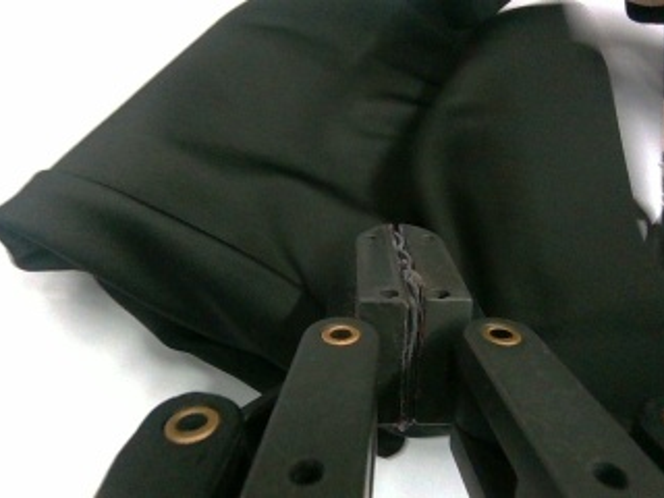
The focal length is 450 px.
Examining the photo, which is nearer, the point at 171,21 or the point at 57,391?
the point at 57,391

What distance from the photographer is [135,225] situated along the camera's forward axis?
0.409 ft

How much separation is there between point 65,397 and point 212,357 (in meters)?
0.040

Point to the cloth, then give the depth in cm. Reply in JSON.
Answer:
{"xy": [223, 185], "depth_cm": 15.0}

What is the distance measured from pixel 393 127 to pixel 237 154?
66 mm

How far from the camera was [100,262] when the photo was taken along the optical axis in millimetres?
120

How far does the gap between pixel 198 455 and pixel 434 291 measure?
1.81 inches

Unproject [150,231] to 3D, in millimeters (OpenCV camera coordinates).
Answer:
(-50, -5, 125)

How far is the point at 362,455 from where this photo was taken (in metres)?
0.050

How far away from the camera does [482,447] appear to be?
2.75 inches

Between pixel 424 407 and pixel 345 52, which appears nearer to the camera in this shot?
pixel 424 407

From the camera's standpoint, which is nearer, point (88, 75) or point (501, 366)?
point (501, 366)

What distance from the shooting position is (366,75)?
192 mm

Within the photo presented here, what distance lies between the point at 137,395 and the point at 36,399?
26 millimetres

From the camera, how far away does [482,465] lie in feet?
0.222

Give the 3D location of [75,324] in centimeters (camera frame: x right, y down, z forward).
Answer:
(-7.6, 2.3, 13.6)

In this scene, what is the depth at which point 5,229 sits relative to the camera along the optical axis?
11.9 cm

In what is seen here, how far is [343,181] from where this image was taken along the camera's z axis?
0.163 metres
